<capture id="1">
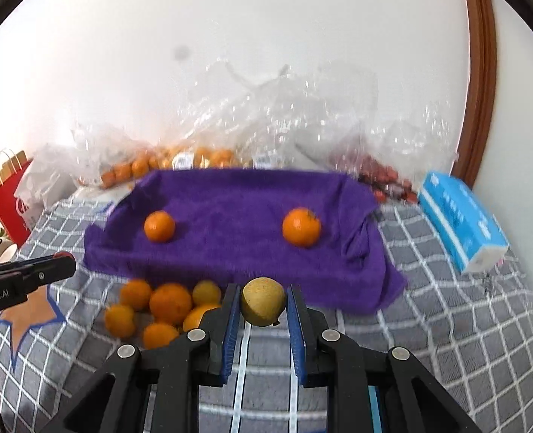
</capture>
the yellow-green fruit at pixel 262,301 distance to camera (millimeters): 102
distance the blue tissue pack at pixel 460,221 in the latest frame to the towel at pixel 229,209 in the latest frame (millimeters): 324
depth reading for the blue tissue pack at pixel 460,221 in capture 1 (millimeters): 222
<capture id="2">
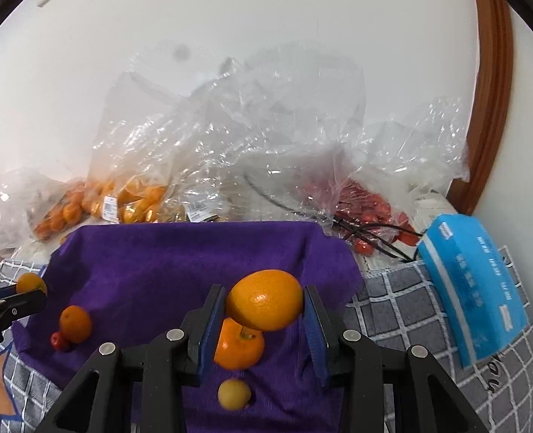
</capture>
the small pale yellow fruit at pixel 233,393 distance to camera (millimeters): 129
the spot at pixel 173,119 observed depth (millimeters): 279
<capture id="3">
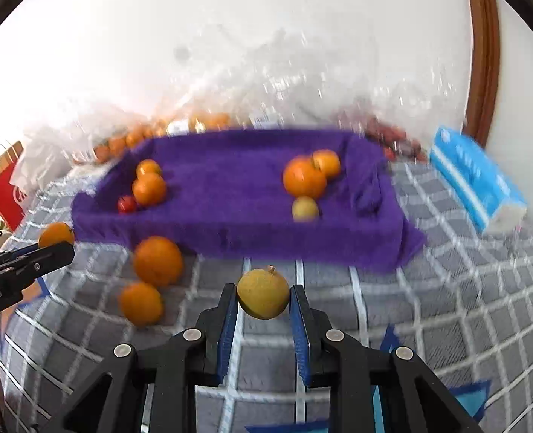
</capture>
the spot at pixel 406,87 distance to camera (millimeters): 354
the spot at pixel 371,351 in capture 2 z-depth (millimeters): 63
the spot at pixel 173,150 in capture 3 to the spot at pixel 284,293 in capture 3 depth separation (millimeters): 230
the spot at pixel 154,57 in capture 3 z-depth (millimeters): 383
